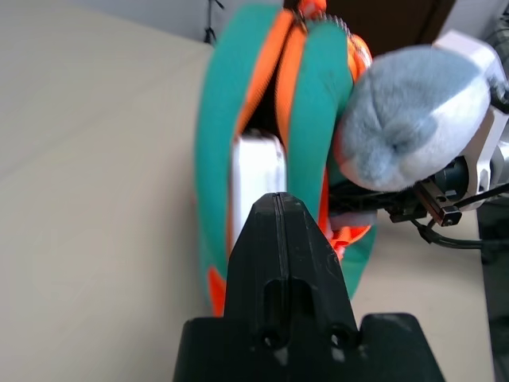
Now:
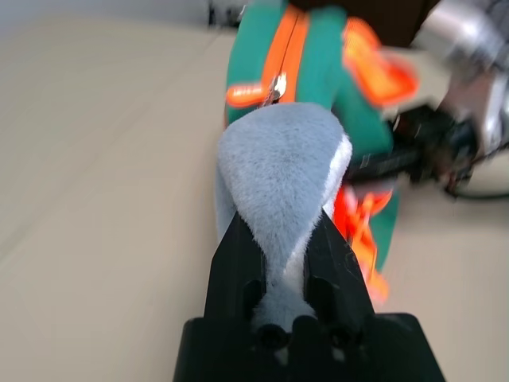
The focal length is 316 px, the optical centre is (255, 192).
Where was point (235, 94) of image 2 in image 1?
moved
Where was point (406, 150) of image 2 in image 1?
hidden
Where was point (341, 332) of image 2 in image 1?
on the gripper
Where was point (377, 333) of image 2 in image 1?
on the gripper
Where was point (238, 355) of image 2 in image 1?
on the gripper
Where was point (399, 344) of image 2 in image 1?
on the gripper
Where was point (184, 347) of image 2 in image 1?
on the gripper
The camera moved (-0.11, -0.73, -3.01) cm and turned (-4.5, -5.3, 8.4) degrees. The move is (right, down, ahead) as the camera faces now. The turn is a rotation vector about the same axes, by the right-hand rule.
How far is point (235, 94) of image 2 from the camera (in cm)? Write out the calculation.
Match in image 1: it moved, so can't triangulate
Estimated depth ~ 19.8 cm
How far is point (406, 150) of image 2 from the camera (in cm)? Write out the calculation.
Match in image 1: hidden, so can't triangulate
Estimated depth ~ 26.2 cm
